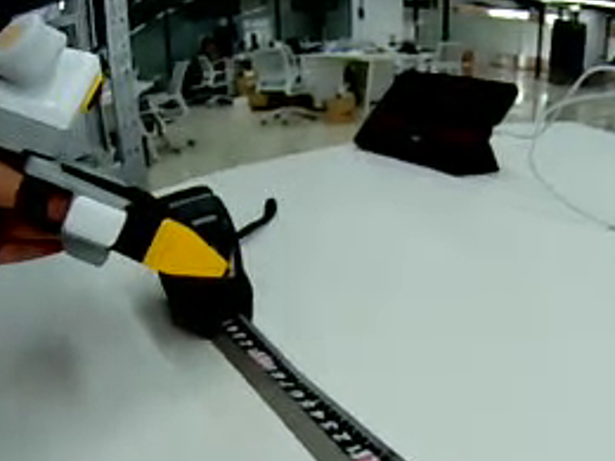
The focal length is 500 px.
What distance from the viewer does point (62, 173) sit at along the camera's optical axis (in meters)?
0.256

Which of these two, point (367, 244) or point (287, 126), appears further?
point (287, 126)

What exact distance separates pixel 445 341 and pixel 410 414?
6.8 centimetres

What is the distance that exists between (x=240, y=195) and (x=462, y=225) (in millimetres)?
257

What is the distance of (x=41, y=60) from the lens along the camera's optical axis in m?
0.225

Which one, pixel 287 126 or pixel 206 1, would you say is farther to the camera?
pixel 206 1

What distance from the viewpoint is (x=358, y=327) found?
0.303 metres

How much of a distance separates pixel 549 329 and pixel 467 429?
0.109 meters

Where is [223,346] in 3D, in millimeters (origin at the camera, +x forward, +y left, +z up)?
(296, 52, -68)

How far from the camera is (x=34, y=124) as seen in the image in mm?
235

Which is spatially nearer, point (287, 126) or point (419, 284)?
point (419, 284)

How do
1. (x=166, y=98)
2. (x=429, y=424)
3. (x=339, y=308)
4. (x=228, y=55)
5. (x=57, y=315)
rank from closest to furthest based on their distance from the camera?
(x=429, y=424) → (x=339, y=308) → (x=57, y=315) → (x=166, y=98) → (x=228, y=55)

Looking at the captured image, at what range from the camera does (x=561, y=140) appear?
79.9 cm

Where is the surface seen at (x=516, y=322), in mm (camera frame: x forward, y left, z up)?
(293, -132, -55)

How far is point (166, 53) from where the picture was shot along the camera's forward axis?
18.499 feet

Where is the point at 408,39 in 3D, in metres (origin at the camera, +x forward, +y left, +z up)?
(5.614, -1.058, 2.340)

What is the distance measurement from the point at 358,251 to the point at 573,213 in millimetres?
242

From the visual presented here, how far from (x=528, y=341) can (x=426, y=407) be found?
8.8 centimetres

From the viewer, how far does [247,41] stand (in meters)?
5.783

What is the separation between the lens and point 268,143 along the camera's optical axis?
157.00 inches

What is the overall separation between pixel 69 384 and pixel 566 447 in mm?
291

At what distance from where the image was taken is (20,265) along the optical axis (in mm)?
506

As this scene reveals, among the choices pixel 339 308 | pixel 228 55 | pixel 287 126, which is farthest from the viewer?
pixel 228 55
